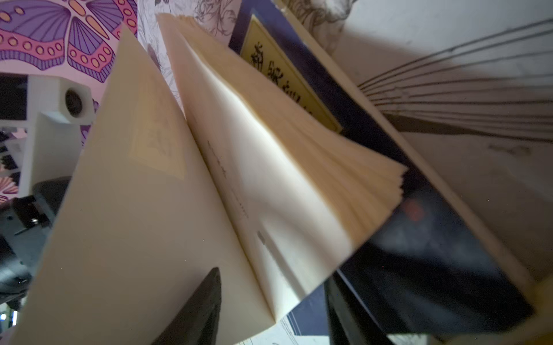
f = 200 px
**Robot self-check: advance 53 millimeters in gripper direction; still short of the yellow label located at (256, 43)?**
yes

**left/right + up/down from the gripper axis to the yellow label located at (256, 43)
Give it in millimetres. Number only. Use signs: + is right and down.**
-8, -99

